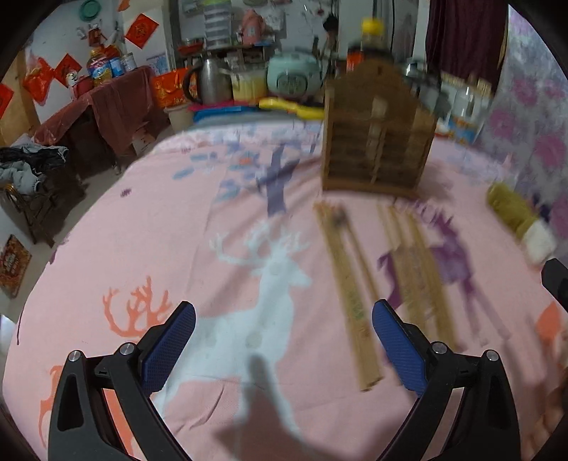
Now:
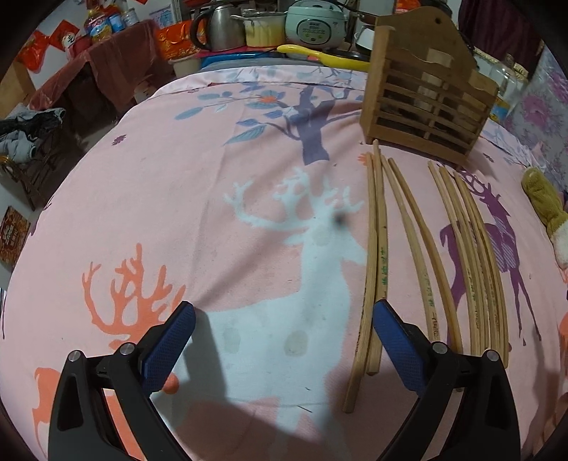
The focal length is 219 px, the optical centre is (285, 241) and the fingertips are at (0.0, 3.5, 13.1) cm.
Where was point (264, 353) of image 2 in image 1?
[231, 346]
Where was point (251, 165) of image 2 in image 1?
[229, 220]
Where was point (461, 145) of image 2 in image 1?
[407, 182]
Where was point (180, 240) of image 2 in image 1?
[178, 273]
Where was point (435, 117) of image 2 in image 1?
[378, 164]
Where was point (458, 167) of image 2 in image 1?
[411, 199]
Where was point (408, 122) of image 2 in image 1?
[356, 171]
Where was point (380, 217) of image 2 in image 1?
[326, 251]
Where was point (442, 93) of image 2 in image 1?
[381, 141]
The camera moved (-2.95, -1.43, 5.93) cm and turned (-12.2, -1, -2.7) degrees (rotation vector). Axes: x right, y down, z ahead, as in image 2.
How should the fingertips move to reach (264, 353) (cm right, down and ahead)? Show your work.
Same point in image 1: (231, 346)
Lens distortion: large, but it mostly cancels out here
With the camera's turn undone = (231, 346) rotated by (12.2, 1, 2.7) degrees = (235, 291)
Parallax in y = 291 − 353 = -62 px
Pixels from centre = 291 − 241 = 50 px
Depth = (focal length × move down − pixels from centre × move ahead) ÷ parallax = (219 × (-1.43) − 50 × 5.93) ÷ (-62) = (-313.17 − 296.5) ÷ (-62) = -609.67 ÷ (-62) = 9.8 cm
Right of the camera ≈ -1.0 cm
Down from the camera ≈ 5.5 cm
Offset = (right, down, depth) − fingertips = (-1.0, 5.5, 9.8) − (0.0, 3.5, 13.1) = (-1.0, 2.0, -3.3) cm
Would closing now pinch that exact spot? maybe
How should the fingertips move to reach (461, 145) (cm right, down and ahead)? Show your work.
Same point in image 1: (407, 182)
Lens distortion: too large to triangulate
Depth ≈ 17.7 cm
Right of the camera ≈ 20.9 cm
Down from the camera ≈ -11.4 cm
Offset = (right, down, depth) − fingertips = (20.9, -11.4, 17.7) − (0.0, 3.5, 13.1) = (20.9, -14.9, 4.6) cm
Would closing now pinch that exact spot? no
